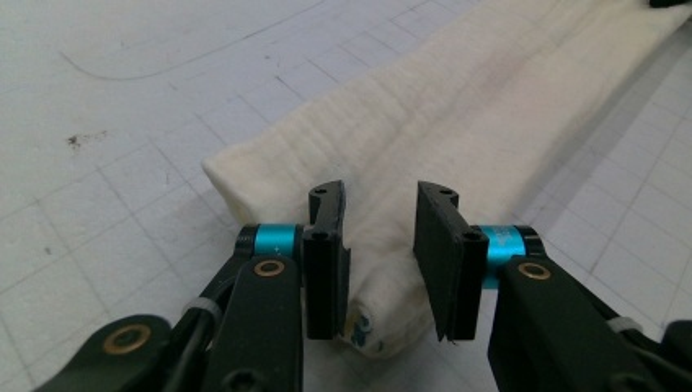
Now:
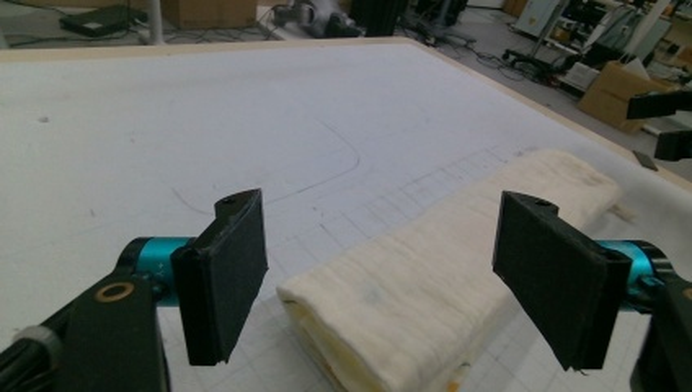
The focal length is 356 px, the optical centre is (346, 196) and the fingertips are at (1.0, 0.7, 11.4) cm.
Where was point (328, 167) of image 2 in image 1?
[288, 3]
